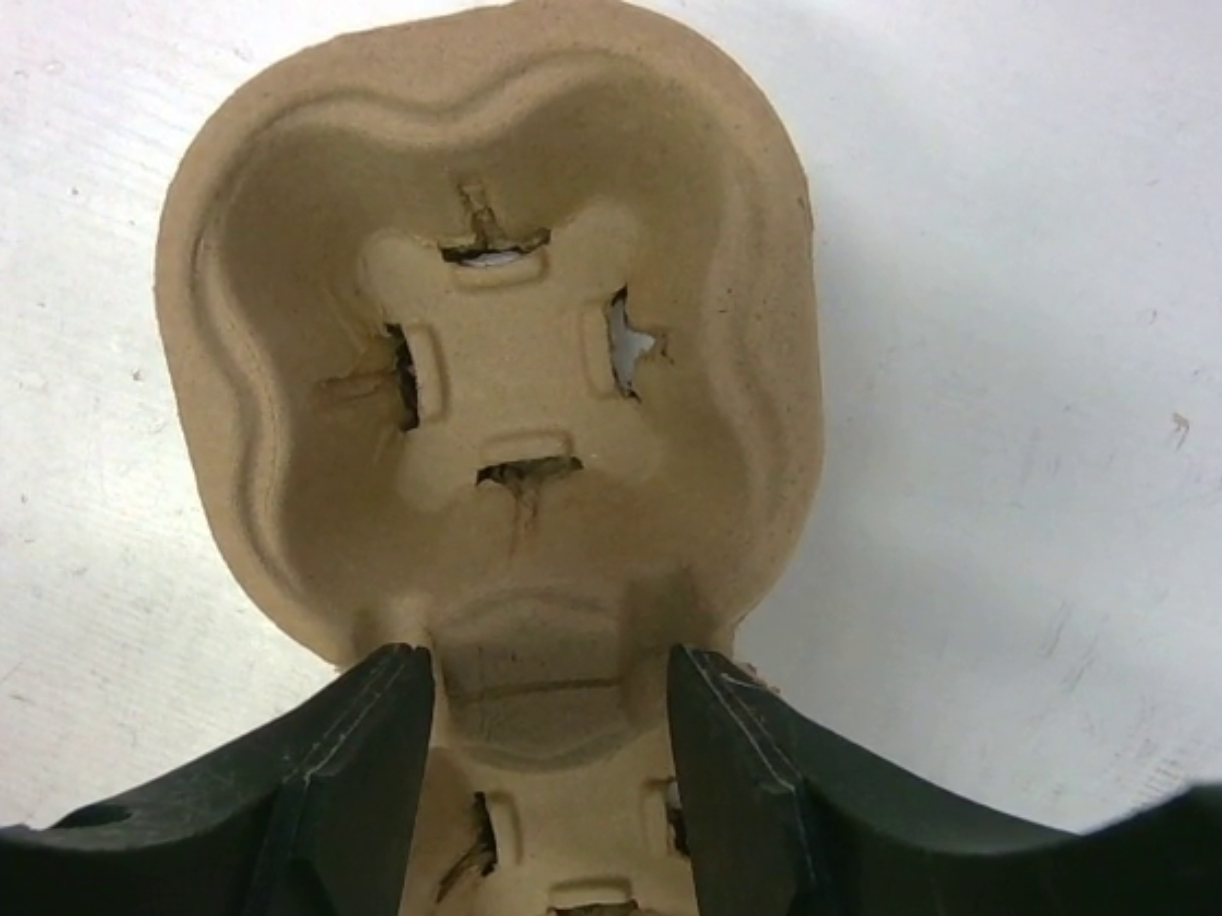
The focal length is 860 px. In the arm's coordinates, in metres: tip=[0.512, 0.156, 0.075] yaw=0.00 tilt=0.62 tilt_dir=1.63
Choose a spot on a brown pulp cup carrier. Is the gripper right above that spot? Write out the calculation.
Brown pulp cup carrier: pixel (490, 326)
Going straight down, the gripper lands at: (533, 630)
Gap right in the image ≈ -0.010 m
Gap up in the image ≈ 0.051 m
Image right, in the arm's axes = (cos(yaw), sin(yaw)) = (cos(0.00), sin(0.00)) = (1.000, 0.000)
Image up, in the arm's axes = (-sin(yaw), cos(yaw)) = (0.000, 1.000)
Move = gap right × image right + gap up × image up = -0.010 × (1.000, 0.000) + 0.051 × (0.000, 1.000) = (-0.010, 0.051) m
Goal = tip + move = (0.512, 0.156) + (-0.010, 0.051) = (0.502, 0.207) m
Length of the move = √((-0.010)² + 0.051²) = 0.052 m
Lined up (within 0.02 m)? 0.052 ≥ 0.02, so no
